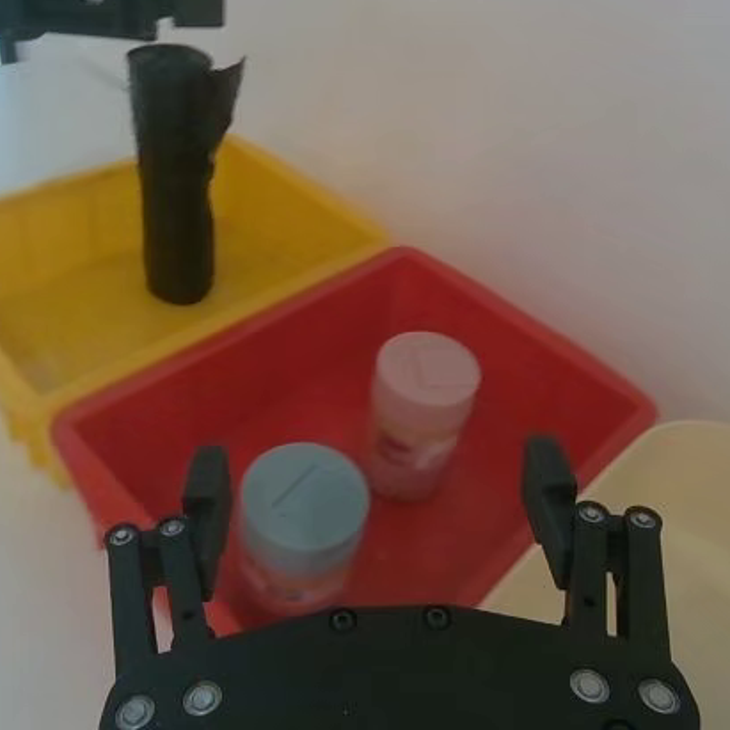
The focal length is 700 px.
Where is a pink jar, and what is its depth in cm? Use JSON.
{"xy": [427, 375], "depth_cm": 33.2}
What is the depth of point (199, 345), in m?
0.347
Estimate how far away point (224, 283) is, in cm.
49.1
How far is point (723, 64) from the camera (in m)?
0.335
